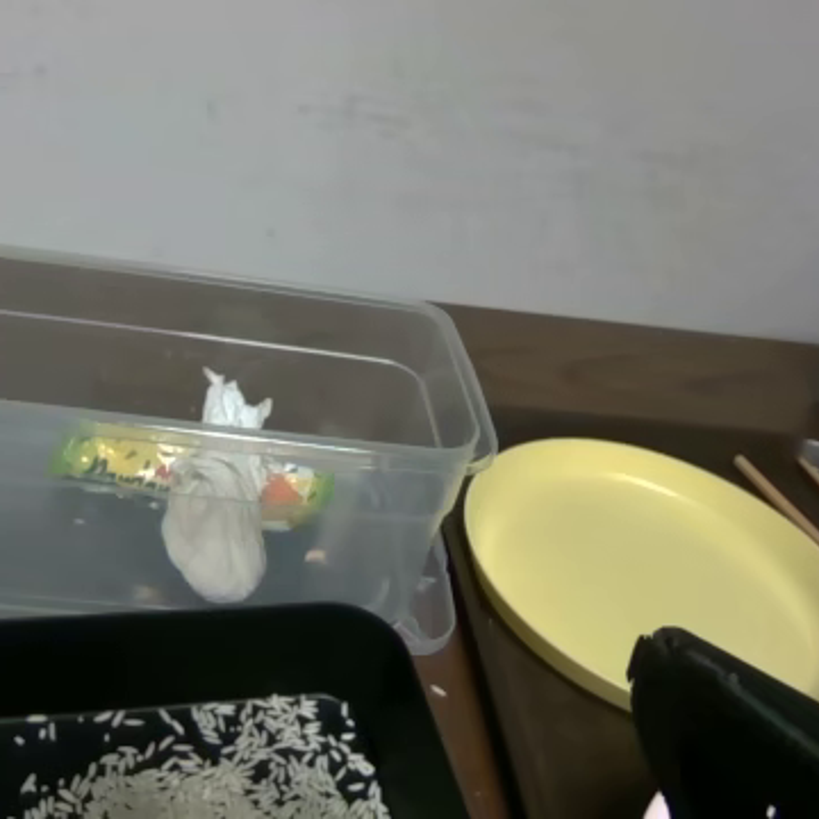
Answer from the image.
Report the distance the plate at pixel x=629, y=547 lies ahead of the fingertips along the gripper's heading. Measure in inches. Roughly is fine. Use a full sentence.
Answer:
Counting only the direction the gripper points, the plate at pixel x=629, y=547 is ahead of the jaw tips by 9 in.
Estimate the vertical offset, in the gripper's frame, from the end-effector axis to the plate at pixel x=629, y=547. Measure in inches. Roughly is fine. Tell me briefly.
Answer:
Shift 6 in down.
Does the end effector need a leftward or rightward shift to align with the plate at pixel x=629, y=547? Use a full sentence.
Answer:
In this image, the plate at pixel x=629, y=547 sits on the gripper's right.
